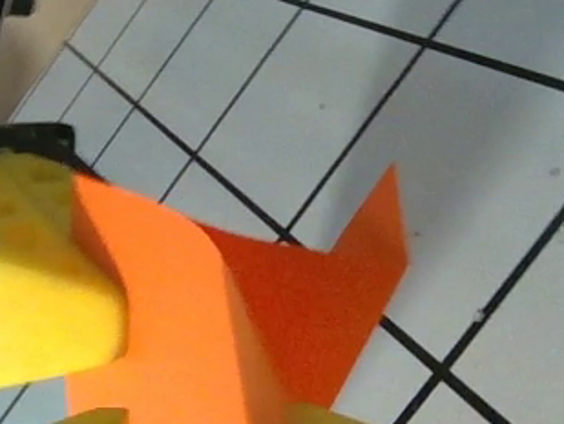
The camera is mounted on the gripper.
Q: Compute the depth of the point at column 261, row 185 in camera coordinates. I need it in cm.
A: 34.0 cm.
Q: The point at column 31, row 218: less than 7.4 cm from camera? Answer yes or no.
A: No.
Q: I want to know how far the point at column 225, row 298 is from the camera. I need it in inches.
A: 4.9 in.
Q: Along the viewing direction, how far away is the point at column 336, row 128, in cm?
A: 32.3 cm.
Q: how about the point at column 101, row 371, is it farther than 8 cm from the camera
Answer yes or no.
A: Yes.
